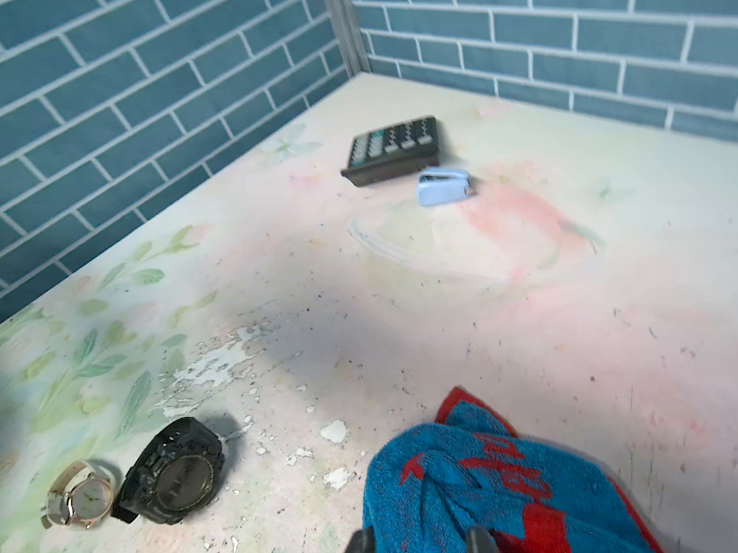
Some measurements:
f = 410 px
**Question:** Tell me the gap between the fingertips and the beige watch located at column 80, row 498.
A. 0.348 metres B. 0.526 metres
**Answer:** A. 0.348 metres

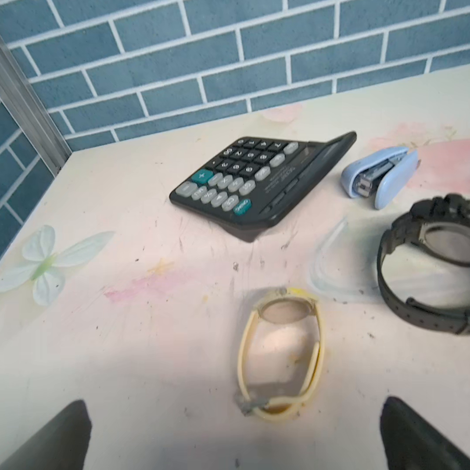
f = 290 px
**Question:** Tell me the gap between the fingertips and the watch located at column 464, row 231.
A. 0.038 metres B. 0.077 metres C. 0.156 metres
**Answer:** C. 0.156 metres

